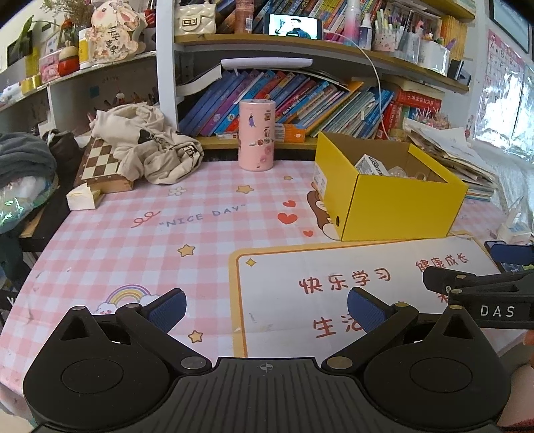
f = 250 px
A grasp on the pink cylinder at (256,113) requires a jaw opening of about three inches.
Comparing the yellow cardboard box at (366,206) and the pink cylinder at (256,113), the smaller distance from the camera belongs to the yellow cardboard box.
